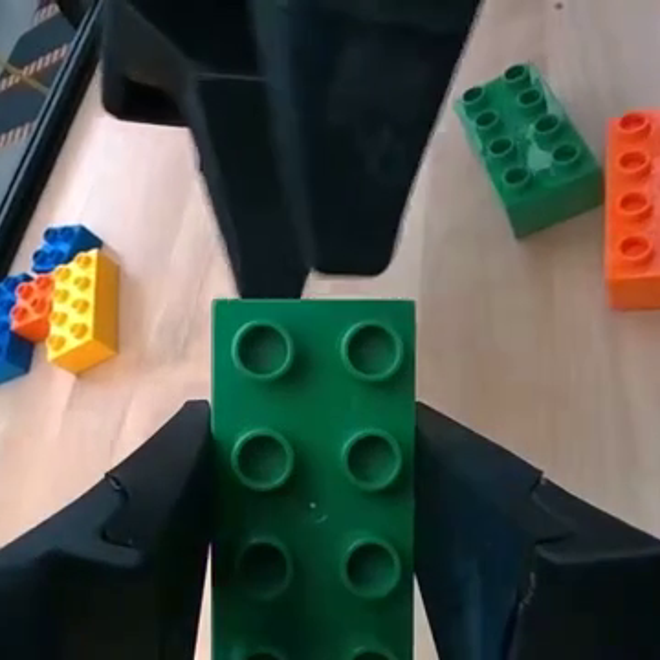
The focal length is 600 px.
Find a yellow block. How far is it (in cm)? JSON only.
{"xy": [81, 341], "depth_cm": 30.2}
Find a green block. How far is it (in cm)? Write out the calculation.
Position in the image: (312, 356)
Edges: (217, 480), (413, 480)
Span in pixels = 413 - 217 = 196 px
Actual span ~ 2.9 cm
Distance from the camera = focal length * actual span / span in pixels = 600 * 2.9 / 196 = 8.9 cm
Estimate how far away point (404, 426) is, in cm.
9.0
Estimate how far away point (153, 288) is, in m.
0.320
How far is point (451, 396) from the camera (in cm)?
20.2
